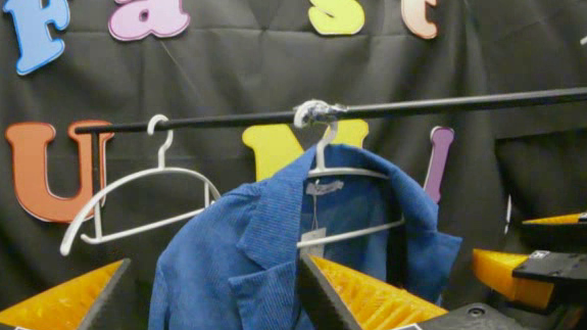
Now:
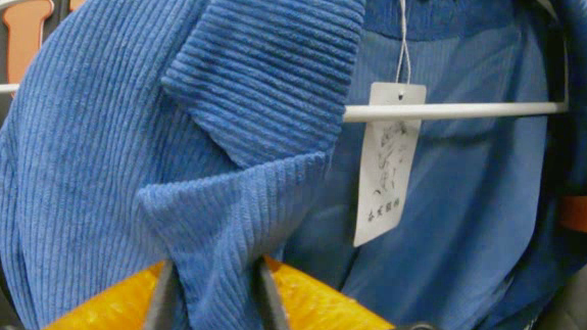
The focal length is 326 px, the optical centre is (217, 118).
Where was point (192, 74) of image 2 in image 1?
[246, 243]
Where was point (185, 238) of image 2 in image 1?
[246, 293]
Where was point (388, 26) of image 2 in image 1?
[308, 208]
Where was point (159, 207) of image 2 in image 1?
[237, 284]
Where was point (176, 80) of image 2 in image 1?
[241, 245]
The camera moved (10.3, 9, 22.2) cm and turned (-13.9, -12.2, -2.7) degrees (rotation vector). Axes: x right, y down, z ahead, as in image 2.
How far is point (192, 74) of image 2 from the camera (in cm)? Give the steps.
Same point in image 1: (246, 243)
Lens distortion: too large to triangulate
Depth ≈ 10.7 cm
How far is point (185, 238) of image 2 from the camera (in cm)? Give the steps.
Same point in image 1: (246, 293)
Lens distortion: too large to triangulate
Depth ≈ 11.0 cm
